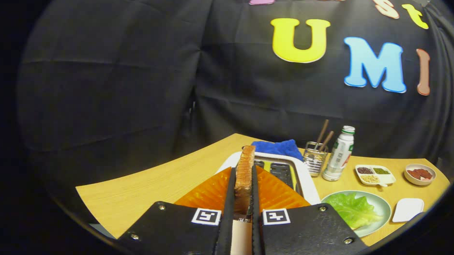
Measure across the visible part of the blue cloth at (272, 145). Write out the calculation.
Physical span ≈ 16.7 cm
Edge pixels: (253, 141), (299, 151)
Apparent span = √((299 - 253)² + (151 - 141)²) = 47 px
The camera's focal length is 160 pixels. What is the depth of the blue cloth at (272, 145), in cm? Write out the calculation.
Depth = focal length · physical span / apparent span = 160 · 16.7 / 47 = 56.9 cm
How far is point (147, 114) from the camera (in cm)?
73.0
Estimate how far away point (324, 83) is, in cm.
71.7
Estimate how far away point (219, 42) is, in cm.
94.6
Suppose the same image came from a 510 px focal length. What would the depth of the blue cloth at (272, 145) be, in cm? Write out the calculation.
Depth = focal length · physical span / apparent span = 510 · 16.7 / 47 = 181.2 cm
